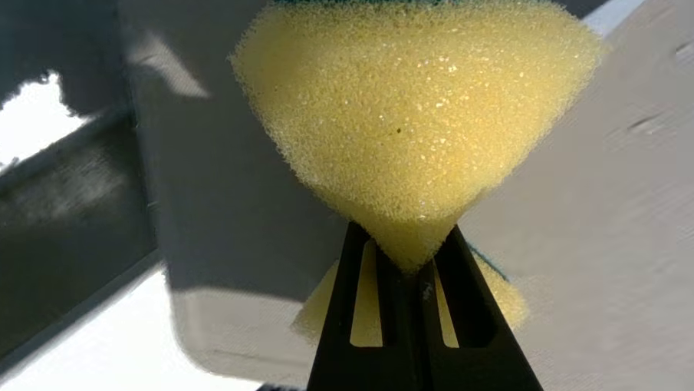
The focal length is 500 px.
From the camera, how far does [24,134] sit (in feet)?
1.215

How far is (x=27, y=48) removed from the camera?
0.364m

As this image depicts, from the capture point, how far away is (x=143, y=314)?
0.225 metres

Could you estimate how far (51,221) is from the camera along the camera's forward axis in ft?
1.250

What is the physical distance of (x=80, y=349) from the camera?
212 mm

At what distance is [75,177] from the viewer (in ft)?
1.272

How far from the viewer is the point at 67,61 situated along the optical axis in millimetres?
379

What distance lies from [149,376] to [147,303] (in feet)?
0.125

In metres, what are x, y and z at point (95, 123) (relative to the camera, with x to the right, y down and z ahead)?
(-0.196, -0.056, 0.394)

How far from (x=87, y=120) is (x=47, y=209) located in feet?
0.244

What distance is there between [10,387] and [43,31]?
27.1 centimetres

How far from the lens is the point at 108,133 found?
0.398 metres

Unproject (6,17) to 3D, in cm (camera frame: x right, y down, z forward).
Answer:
(-23.6, -12.3, 35.3)

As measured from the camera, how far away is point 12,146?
0.368 m

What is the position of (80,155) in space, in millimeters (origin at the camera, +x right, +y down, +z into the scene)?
(-206, -31, 390)
